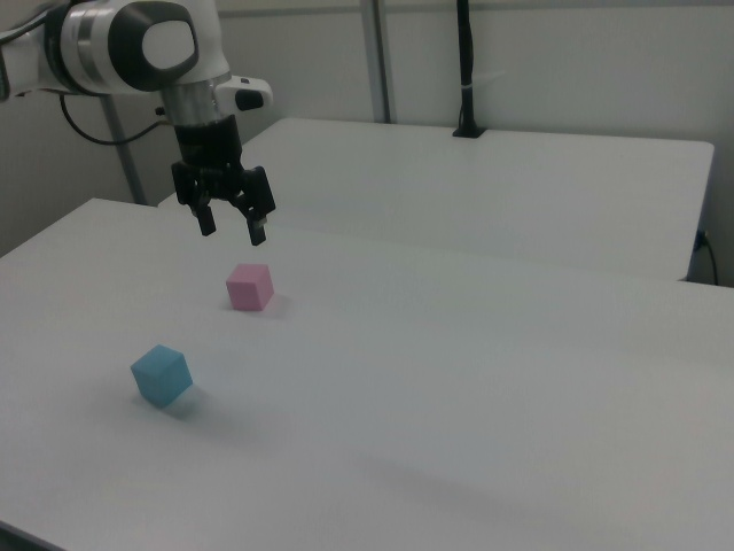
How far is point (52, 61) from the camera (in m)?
0.74
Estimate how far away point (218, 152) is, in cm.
84.5
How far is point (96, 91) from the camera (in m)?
0.76
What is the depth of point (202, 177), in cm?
88.9
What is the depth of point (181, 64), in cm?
74.6
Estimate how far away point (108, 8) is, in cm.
70.4
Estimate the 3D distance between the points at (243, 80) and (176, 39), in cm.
12.0
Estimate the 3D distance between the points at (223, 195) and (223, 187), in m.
0.02
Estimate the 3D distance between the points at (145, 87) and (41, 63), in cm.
11.7
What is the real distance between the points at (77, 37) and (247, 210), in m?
0.27
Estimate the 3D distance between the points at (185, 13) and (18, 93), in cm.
19.4
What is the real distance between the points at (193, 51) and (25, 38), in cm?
17.1
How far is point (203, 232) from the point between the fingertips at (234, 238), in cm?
4.7
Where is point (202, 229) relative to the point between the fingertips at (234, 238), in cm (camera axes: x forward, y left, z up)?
1.0, 4.6, 1.3
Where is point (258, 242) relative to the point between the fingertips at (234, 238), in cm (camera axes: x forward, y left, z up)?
-3.1, -3.7, -0.8
